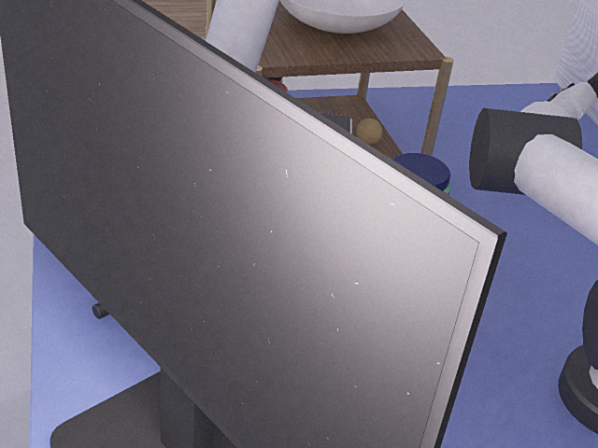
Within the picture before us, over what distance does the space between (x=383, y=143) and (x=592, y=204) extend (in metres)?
0.540

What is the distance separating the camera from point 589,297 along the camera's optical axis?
0.950 meters

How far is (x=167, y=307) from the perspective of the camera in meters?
0.715

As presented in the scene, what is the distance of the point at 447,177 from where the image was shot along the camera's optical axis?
1053mm

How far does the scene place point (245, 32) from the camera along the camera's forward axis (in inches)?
37.36

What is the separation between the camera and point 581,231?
90.1cm

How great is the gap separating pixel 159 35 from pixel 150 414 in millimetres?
462

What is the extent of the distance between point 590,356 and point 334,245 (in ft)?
1.746

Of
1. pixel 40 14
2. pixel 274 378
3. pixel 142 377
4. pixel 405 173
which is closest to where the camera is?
pixel 405 173

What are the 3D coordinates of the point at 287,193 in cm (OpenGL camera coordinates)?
(-0.7, 1.9, -52.6)

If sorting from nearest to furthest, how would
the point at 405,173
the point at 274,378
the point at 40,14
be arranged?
the point at 405,173 → the point at 274,378 → the point at 40,14

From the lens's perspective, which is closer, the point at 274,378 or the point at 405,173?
the point at 405,173

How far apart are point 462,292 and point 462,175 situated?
929 mm

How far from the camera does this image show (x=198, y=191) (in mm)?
608

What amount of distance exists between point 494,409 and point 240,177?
1.750 feet

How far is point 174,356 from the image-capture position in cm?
74.0

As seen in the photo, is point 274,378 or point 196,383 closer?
point 274,378

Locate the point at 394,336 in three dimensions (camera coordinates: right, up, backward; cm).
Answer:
(5.6, -6.6, -49.4)

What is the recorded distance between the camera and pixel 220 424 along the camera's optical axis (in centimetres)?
71.7

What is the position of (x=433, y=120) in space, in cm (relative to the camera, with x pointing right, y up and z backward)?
(19.5, 15.0, -122.2)

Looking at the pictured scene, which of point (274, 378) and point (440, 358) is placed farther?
point (274, 378)

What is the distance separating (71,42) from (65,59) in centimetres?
2.3

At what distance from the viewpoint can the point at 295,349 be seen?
583 millimetres
